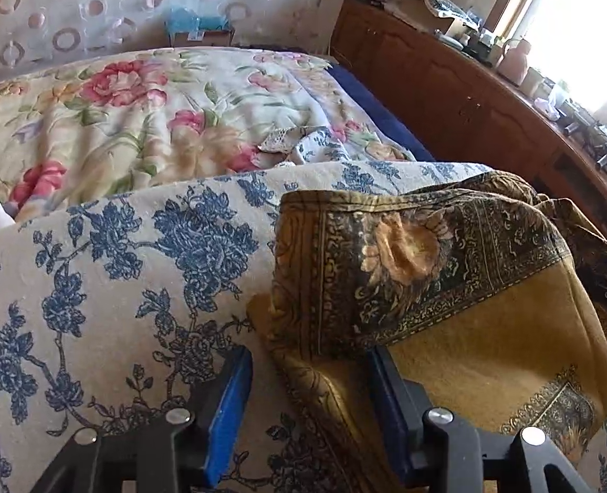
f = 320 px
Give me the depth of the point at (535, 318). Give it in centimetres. In camera coordinates, the point at (535, 318) has a depth of 12.9 centimetres.
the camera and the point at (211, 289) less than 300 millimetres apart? yes
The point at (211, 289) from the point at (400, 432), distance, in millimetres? The actual distance between the point at (211, 289) and the point at (400, 432) is close to 100 millimetres.
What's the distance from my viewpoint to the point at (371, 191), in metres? From the lens, the point at (371, 191) is about 0.214 metres away.
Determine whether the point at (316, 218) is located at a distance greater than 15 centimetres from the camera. no
